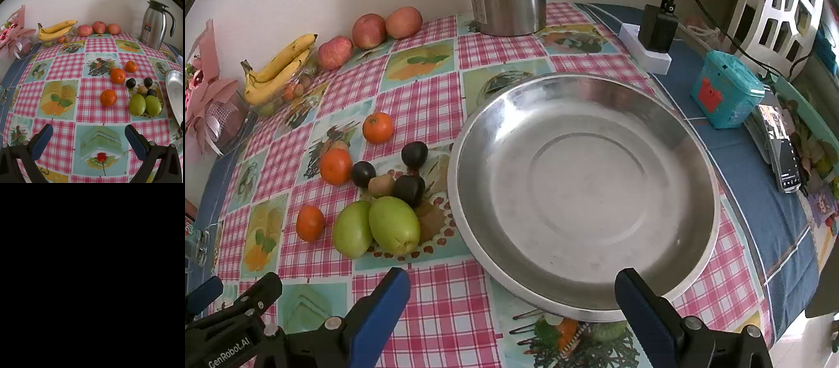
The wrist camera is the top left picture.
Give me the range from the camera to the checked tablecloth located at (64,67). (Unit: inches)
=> 10.9in
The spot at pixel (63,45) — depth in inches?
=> 14.3in
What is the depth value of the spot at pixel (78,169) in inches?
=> 4.8in
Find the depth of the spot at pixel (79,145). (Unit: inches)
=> 6.0in
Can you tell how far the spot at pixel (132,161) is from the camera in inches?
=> 4.7in
